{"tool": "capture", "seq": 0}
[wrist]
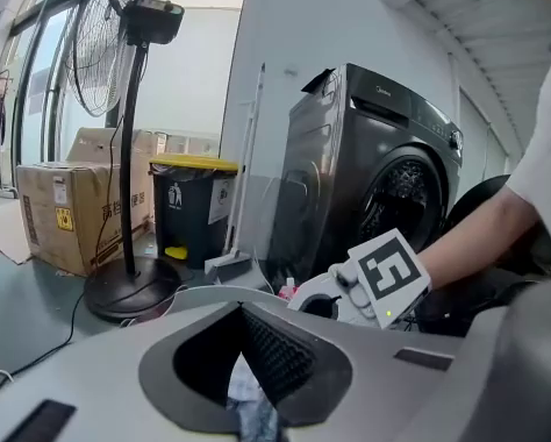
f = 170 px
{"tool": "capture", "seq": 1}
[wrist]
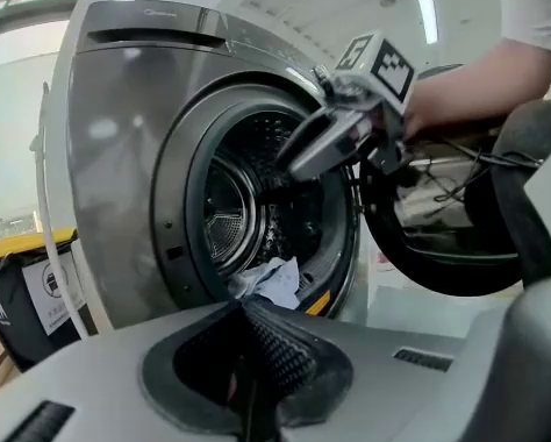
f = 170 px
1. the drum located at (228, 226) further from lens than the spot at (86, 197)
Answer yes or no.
Yes
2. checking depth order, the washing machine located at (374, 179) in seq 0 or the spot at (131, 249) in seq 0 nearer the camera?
The washing machine located at (374, 179) in seq 0
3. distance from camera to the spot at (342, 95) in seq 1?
18.4 centimetres
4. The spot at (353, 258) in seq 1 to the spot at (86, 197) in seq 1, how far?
52.8 centimetres
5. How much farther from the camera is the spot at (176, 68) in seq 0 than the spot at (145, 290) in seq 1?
84.3 centimetres
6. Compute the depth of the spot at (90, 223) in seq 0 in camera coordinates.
47.9 centimetres
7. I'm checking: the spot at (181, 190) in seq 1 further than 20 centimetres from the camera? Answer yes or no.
No
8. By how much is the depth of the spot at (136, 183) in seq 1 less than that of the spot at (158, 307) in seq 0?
36.6 centimetres
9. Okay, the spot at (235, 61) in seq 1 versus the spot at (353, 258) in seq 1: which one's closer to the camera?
The spot at (235, 61) in seq 1
